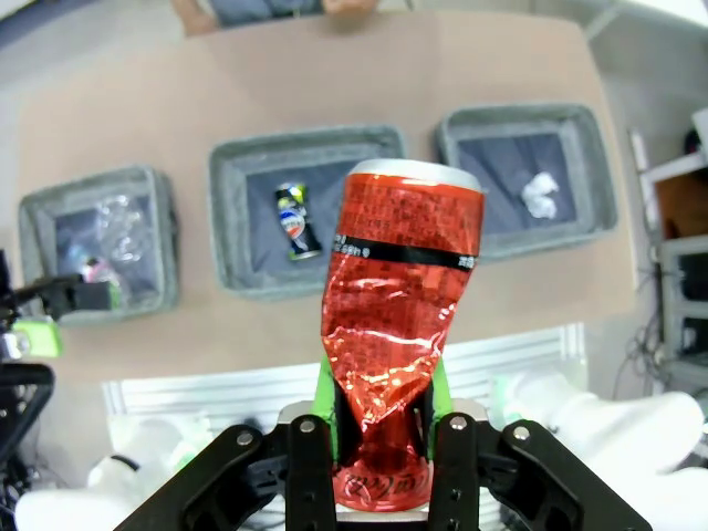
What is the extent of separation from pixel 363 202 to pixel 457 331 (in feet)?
1.794

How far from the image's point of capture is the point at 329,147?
61.6 cm

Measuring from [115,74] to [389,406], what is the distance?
0.788 m

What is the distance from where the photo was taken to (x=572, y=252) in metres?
0.649

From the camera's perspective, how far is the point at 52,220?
596 millimetres

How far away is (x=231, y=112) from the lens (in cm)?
62.3

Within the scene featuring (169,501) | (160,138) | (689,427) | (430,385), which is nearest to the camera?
(169,501)

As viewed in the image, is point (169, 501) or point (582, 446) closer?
point (169, 501)

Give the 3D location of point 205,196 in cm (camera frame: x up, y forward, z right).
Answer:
(12.5, 62.2, -23.9)

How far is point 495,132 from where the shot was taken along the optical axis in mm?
629

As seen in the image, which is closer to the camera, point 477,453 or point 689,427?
point 477,453

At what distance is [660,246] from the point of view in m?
1.543

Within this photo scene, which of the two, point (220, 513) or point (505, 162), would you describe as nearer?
point (220, 513)

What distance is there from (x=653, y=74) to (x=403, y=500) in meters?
2.485

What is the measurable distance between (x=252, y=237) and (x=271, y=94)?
9.54 inches

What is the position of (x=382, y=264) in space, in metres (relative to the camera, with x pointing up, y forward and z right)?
(0.003, 0.129, 0.009)

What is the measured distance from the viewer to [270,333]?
2.057 feet

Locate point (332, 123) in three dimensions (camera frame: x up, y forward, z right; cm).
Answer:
(24.2, 62.7, -3.3)

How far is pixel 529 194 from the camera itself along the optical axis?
24.33 inches

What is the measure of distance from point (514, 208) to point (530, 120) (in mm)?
159

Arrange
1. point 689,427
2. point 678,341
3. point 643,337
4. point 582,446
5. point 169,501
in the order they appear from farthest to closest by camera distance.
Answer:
point 643,337
point 678,341
point 582,446
point 689,427
point 169,501

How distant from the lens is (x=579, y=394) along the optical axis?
635 millimetres

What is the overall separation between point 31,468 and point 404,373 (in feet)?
7.705
